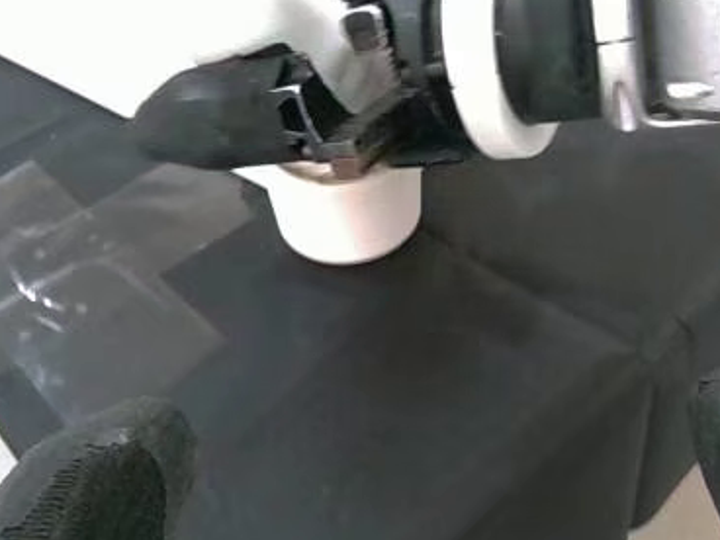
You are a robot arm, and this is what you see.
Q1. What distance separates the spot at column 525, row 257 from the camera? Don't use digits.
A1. Three hundred twelve millimetres.

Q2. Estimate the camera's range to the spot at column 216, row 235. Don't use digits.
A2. Three hundred forty-two millimetres.

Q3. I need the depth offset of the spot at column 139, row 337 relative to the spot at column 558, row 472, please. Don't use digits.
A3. Forty-four millimetres.

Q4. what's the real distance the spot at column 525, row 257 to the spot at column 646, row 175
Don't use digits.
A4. Seventy millimetres.

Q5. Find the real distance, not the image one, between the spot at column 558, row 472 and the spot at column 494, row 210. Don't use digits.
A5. One hundred sixteen millimetres.

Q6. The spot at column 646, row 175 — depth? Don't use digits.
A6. Three hundred thirty-six millimetres.

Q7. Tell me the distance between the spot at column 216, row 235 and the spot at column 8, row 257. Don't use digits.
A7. Ninety-one millimetres.

